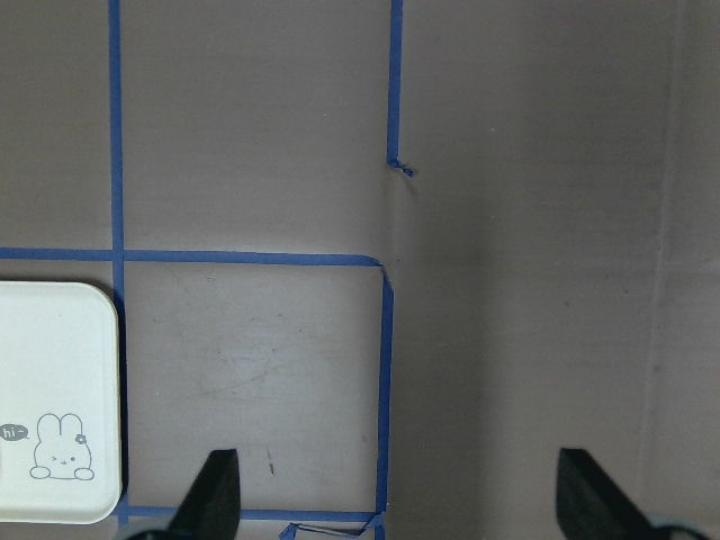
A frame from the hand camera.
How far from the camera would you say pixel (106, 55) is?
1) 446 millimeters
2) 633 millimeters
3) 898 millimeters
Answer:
1
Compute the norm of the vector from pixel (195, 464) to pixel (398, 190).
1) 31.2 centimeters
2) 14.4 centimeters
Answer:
1
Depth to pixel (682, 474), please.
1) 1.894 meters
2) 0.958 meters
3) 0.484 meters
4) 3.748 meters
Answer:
3
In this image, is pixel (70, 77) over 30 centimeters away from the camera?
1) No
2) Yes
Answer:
2
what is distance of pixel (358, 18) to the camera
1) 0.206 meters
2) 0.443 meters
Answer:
2
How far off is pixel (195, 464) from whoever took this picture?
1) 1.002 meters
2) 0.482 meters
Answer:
2
